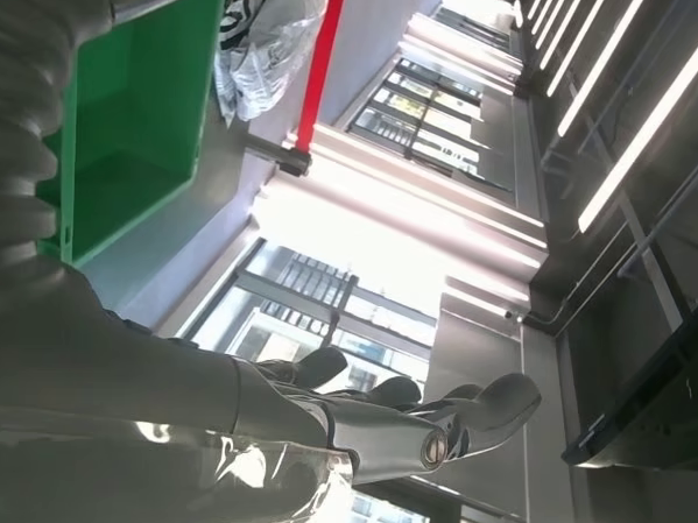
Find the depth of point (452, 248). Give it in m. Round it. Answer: 3.7 m.
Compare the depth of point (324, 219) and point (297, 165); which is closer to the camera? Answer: Point (297, 165).
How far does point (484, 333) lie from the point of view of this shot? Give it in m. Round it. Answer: 3.5 m.
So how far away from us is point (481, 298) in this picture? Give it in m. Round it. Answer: 3.7 m.
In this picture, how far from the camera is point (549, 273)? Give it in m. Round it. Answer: 3.5 m.
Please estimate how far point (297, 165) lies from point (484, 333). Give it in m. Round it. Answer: 2.5 m.
